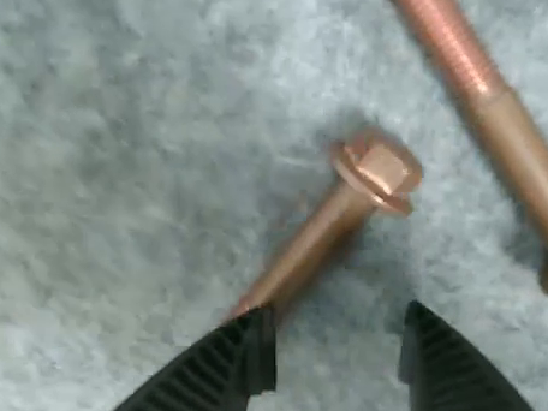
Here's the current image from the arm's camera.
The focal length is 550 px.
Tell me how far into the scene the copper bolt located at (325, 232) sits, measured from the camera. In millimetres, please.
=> Around 134 mm.
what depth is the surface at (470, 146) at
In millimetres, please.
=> Around 132 mm.
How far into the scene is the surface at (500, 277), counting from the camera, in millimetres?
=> Around 141 mm.
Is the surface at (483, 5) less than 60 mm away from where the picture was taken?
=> Nope.
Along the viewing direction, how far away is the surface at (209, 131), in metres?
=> Around 0.141 m.
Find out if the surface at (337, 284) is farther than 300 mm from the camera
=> Nope.
